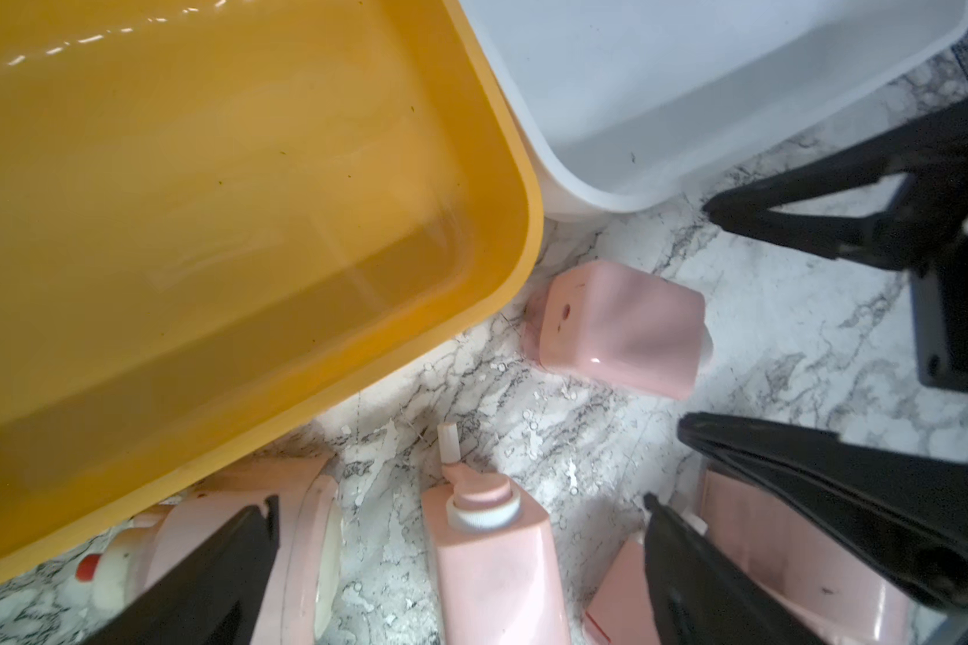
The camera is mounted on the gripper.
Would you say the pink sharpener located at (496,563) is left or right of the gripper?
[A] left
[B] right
B
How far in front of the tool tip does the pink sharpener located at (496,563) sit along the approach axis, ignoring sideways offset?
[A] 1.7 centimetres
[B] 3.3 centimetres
B
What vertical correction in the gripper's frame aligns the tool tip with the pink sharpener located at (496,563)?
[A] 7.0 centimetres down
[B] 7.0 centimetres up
A
